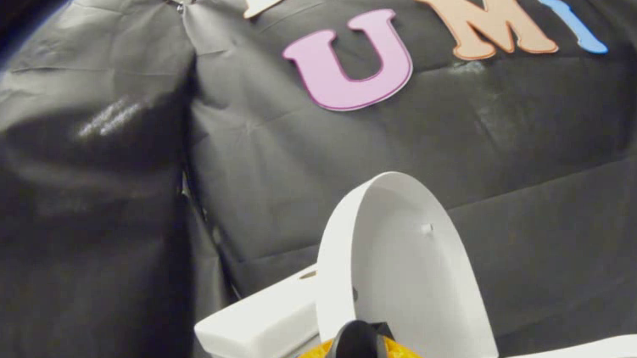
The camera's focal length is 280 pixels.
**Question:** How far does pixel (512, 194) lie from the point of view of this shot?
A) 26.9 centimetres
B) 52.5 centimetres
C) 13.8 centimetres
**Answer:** B

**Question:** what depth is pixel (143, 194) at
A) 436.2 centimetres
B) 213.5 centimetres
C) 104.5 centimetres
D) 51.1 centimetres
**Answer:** D

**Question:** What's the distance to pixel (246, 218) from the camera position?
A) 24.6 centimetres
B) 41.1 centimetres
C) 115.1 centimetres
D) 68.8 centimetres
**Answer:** D

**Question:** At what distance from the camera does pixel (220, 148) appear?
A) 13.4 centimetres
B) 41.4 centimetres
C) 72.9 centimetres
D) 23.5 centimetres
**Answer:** C

